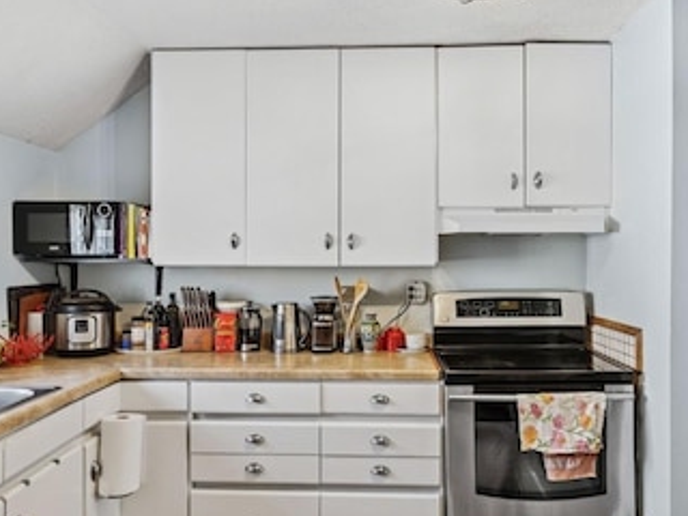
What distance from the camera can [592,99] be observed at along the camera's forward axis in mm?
2771

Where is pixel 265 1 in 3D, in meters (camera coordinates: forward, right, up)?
(2.41, -0.29, 0.97)

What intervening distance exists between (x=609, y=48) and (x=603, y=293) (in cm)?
110

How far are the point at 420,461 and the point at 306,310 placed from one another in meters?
1.00

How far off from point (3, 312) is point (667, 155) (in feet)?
9.37

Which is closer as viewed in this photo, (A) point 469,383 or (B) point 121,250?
(A) point 469,383

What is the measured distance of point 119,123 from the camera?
10.9 ft

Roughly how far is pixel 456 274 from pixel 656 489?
132 centimetres

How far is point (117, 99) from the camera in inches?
127

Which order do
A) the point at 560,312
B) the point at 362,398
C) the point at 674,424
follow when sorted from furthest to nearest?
the point at 560,312, the point at 362,398, the point at 674,424

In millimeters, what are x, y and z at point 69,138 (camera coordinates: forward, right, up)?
(3293, -1409, 612)

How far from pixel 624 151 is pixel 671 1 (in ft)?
2.04

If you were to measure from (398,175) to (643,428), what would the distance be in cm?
147

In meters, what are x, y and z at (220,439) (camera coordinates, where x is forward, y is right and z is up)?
(2.56, -0.50, -0.75)

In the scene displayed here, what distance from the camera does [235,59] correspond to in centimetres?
292

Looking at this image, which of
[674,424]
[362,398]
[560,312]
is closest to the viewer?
[674,424]

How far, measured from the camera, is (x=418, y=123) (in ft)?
9.41

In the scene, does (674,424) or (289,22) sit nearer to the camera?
(674,424)

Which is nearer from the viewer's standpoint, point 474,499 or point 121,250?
point 474,499

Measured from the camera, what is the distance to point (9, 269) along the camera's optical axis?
297 centimetres

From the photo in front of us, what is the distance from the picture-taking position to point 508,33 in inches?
107

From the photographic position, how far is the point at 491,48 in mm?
2840

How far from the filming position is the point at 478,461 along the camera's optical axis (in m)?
2.42
